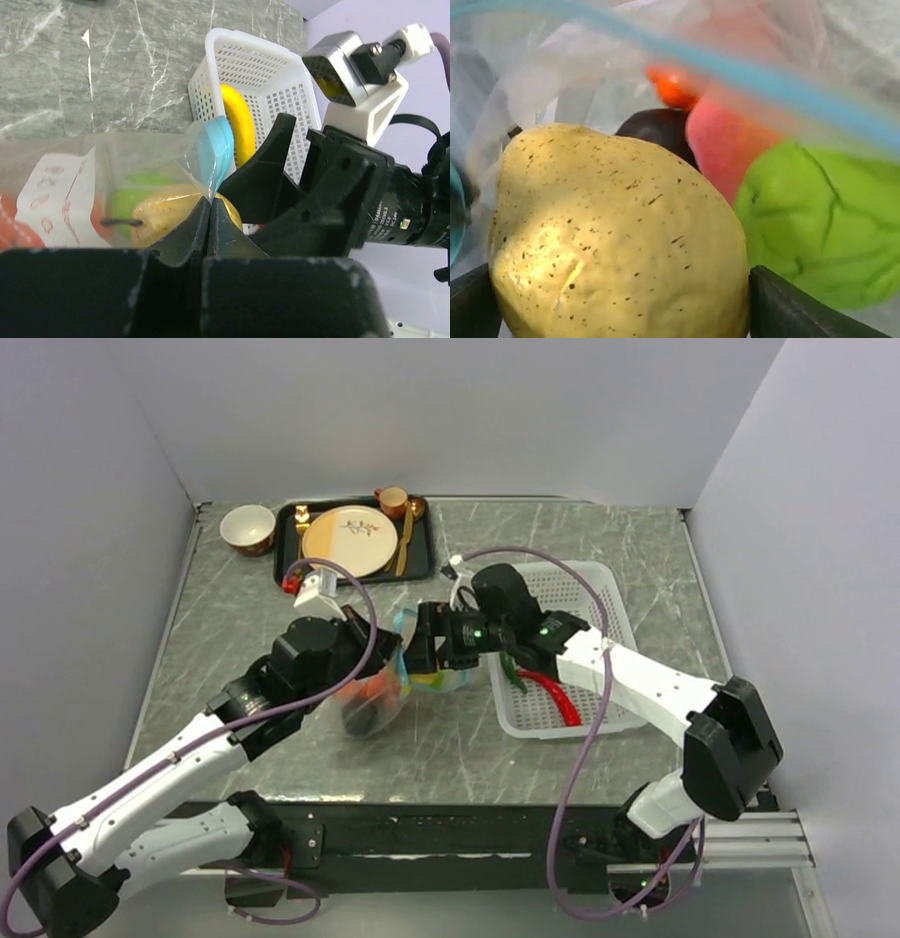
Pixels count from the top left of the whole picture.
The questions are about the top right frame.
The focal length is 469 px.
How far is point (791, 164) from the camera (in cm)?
18.3
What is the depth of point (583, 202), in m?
0.12
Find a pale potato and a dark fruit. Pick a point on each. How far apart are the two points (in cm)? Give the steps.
Pale potato: at (595, 255), depth: about 11.0 cm
Dark fruit: at (661, 129), depth: about 28.1 cm
Gap across the image: about 6.5 cm
Depth gap = 28.1 - 11.0 = 17.1 cm
Distance = sqrt(gap across the image^2 + depth gap^2) = sqrt(6.5^2 + 17.1^2) = 18.3 cm
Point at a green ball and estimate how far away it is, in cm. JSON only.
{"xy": [833, 224], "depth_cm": 17.5}
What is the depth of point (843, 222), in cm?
17.4
